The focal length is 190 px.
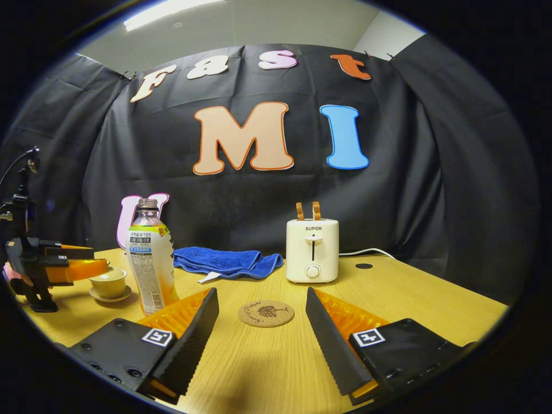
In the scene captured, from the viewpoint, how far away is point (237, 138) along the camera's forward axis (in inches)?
25.61

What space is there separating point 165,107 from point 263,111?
0.538m

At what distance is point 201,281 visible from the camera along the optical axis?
418mm

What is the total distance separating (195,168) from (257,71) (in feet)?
2.019

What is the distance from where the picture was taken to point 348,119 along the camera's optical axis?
0.634m

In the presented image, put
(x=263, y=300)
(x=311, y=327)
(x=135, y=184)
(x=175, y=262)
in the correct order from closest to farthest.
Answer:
1. (x=311, y=327)
2. (x=263, y=300)
3. (x=175, y=262)
4. (x=135, y=184)

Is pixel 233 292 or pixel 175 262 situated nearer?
pixel 233 292

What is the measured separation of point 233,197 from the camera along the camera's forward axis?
69.2 centimetres

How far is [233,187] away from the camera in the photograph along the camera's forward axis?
68.5 centimetres

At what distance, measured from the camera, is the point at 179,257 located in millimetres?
541

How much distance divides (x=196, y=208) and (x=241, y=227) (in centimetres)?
21.1

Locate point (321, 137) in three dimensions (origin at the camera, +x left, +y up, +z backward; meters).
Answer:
(-0.175, 0.300, -0.651)

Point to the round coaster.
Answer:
(266, 313)

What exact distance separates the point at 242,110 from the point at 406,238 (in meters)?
0.877

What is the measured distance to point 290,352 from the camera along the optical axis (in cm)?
17.1

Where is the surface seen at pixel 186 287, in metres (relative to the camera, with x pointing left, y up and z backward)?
(0.218, -0.222, -0.376)

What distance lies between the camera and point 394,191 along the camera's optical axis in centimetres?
61.5

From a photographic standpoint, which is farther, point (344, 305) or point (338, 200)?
point (338, 200)
